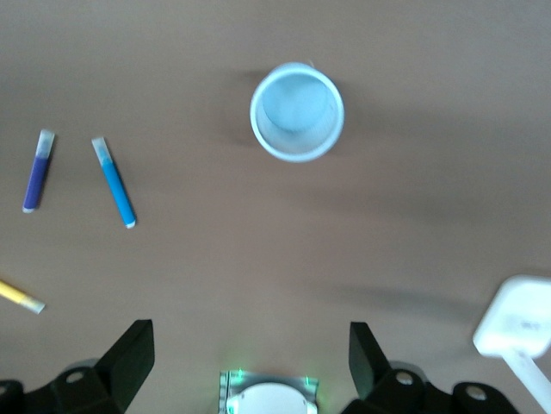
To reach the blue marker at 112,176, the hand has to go left.
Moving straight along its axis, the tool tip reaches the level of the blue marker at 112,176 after 302 millimetres.
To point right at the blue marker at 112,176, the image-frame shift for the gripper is up.
